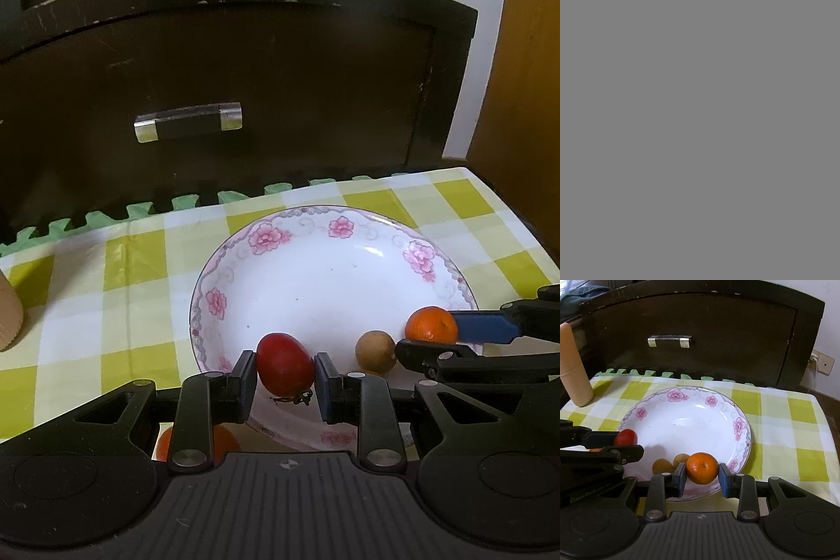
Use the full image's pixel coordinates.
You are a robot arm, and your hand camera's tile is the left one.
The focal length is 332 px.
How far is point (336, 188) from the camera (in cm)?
31.7
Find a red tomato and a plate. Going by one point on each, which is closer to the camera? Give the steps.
Red tomato: at (286, 363), depth ≈ 14.2 cm
Plate: at (312, 246), depth ≈ 25.2 cm
Comparison: 14.2 < 25.2
Closer: red tomato
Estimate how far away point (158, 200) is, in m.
0.302
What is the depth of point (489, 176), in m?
0.744
